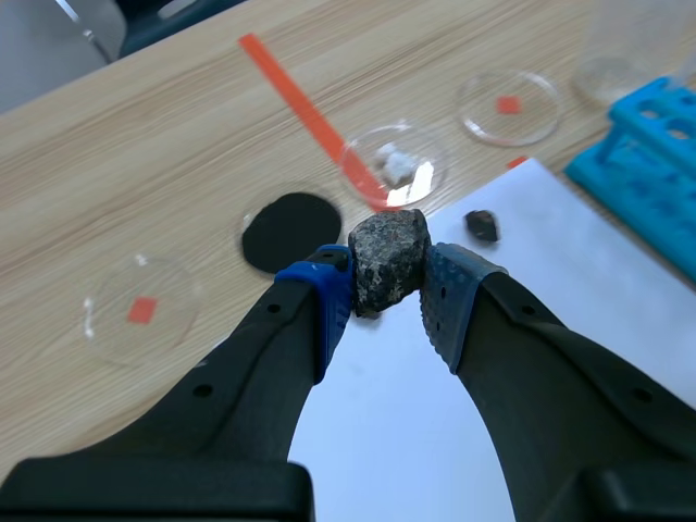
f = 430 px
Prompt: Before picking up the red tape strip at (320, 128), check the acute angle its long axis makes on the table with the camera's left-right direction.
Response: 60 deg

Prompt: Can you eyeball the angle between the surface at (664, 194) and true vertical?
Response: 87 deg

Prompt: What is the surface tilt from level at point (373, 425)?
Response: 0 deg

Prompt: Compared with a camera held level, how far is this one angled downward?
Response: 60 deg

